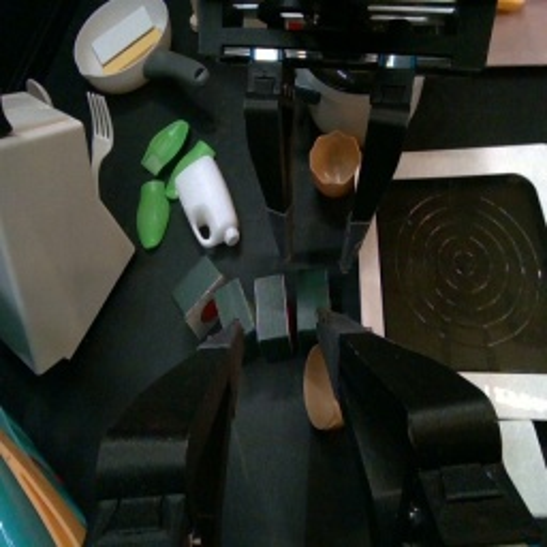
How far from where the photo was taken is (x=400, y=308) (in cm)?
21.5

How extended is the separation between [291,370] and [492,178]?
0.177 m

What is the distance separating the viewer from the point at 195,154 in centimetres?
31.9

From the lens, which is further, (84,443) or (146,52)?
(146,52)

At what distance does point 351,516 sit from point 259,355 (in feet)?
0.324

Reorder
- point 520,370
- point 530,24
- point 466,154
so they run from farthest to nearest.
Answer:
point 530,24, point 466,154, point 520,370

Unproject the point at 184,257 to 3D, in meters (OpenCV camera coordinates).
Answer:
(-0.078, -0.012, 0.290)

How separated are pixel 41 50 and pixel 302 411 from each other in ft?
1.481

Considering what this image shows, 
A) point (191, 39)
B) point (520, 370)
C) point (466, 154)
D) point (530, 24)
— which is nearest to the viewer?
point (520, 370)

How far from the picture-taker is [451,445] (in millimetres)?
72

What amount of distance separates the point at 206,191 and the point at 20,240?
13.1 centimetres

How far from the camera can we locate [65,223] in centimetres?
23.1

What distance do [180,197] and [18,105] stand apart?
11.8cm

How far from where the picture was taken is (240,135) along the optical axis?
32.8 centimetres

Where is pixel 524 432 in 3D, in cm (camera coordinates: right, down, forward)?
(13.4, 6.3, 17.8)

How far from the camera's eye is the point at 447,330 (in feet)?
0.678

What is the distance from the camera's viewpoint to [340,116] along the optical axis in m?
0.273

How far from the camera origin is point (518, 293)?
0.208m

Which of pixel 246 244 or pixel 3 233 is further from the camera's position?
pixel 246 244

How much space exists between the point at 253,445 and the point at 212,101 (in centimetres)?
26.1

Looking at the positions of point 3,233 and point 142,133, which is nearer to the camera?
point 3,233

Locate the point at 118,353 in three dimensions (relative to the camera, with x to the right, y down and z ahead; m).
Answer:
(-0.126, 0.047, 0.268)

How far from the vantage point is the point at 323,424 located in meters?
0.206
